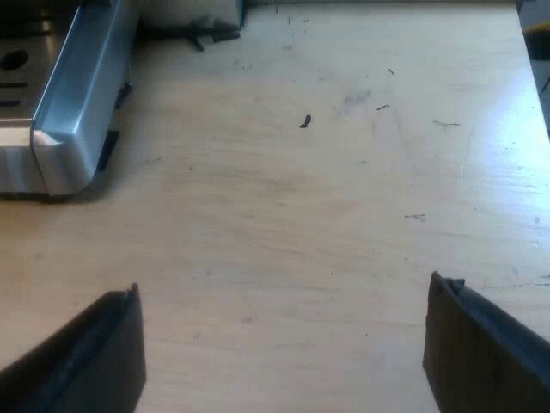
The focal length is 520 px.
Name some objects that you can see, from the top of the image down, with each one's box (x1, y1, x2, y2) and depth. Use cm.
silver metal appliance: [0, 0, 138, 196], 33.3 cm
small black debris: [212, 32, 241, 43], 42.6 cm
small black debris: [187, 35, 205, 52], 42.5 cm
small black debris: [115, 82, 134, 109], 39.5 cm

